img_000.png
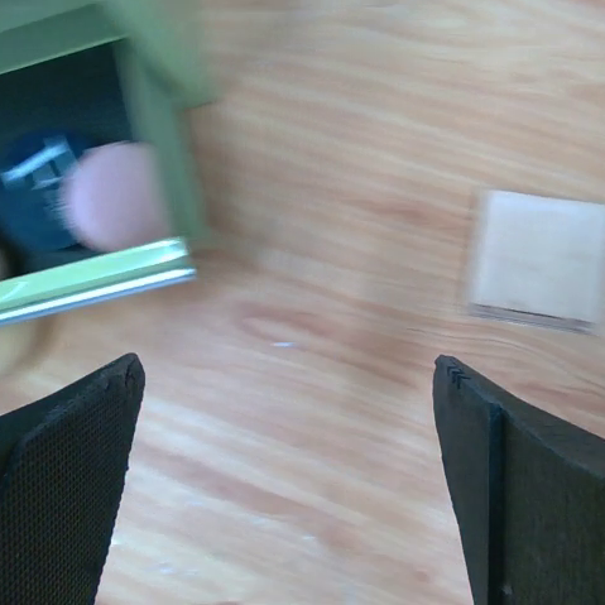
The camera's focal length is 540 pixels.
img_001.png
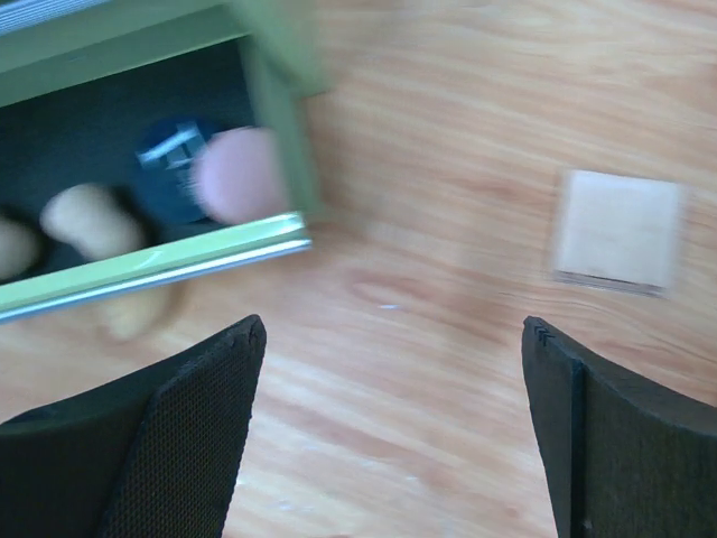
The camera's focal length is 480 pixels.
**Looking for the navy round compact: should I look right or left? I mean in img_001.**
left

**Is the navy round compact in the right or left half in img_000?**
left

